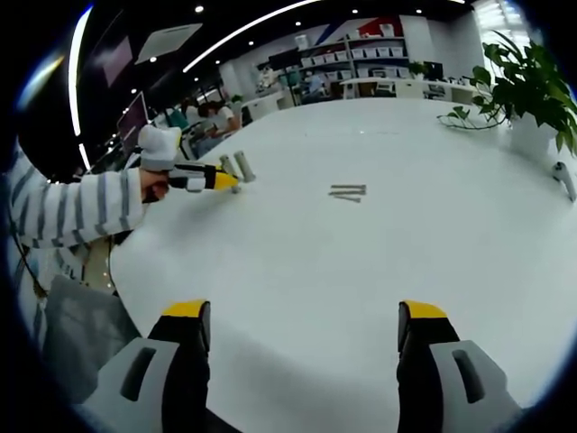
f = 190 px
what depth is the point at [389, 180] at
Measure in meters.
0.260 m
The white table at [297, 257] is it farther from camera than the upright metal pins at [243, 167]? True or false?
false
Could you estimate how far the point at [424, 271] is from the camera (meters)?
0.149 m
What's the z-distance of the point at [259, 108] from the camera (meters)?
3.119 m
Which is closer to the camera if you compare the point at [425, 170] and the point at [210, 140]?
the point at [425, 170]
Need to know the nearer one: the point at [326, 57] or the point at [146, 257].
the point at [146, 257]
